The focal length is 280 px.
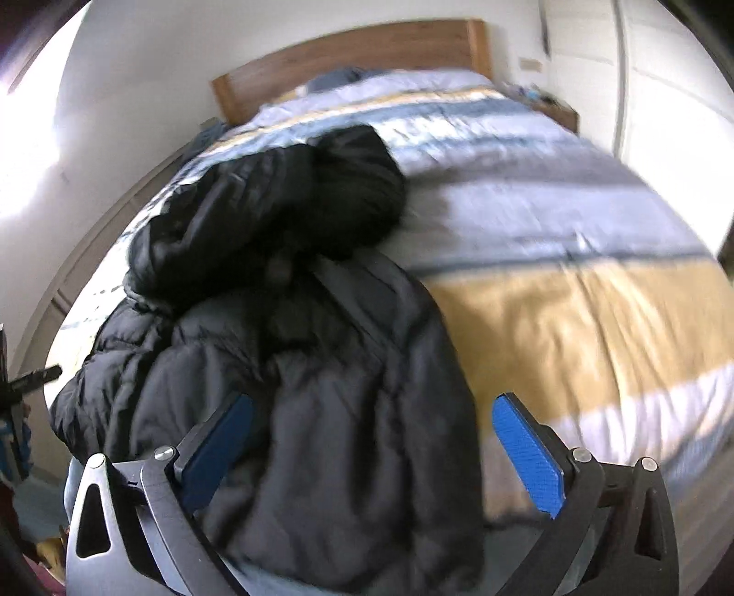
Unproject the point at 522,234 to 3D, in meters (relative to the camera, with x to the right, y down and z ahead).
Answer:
(0.197, -0.097, 0.321)

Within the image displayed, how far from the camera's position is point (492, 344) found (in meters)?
0.242

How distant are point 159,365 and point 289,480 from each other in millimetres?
184

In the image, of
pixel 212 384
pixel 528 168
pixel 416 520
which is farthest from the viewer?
pixel 528 168

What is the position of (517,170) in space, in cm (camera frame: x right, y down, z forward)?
(26.9, -25.7, 42.4)

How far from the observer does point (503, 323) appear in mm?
252

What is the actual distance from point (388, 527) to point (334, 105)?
5.445 ft

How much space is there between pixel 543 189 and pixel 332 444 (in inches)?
18.73

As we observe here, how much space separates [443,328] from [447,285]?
0.087 metres

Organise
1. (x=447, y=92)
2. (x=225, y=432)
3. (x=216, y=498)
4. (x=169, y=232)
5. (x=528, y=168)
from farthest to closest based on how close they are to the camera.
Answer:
(x=447, y=92) → (x=528, y=168) → (x=169, y=232) → (x=216, y=498) → (x=225, y=432)

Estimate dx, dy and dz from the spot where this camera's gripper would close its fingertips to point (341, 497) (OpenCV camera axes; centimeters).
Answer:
(-2.0, 7.5, 0.6)

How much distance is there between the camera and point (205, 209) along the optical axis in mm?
254

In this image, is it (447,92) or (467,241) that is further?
(447,92)

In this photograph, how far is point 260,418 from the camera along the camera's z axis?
7.65 inches

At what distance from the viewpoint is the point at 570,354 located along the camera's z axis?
218mm

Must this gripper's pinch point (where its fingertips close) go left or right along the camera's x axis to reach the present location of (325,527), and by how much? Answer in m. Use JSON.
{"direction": "left", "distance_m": 0.028}

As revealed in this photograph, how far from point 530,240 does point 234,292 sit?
358 mm

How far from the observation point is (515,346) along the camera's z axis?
236 millimetres

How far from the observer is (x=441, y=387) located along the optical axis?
6.98 inches

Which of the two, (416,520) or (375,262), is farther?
(375,262)

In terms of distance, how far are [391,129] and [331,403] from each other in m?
0.793

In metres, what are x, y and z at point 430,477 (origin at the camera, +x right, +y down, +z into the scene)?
(0.032, 0.096, 0.135)

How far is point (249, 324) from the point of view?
23.9 centimetres

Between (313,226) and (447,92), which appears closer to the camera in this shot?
(313,226)

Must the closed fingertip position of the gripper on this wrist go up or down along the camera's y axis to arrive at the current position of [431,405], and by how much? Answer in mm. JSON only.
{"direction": "down", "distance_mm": 27}

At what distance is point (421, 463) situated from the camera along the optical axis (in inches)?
5.63

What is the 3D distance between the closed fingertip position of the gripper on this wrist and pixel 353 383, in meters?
0.084
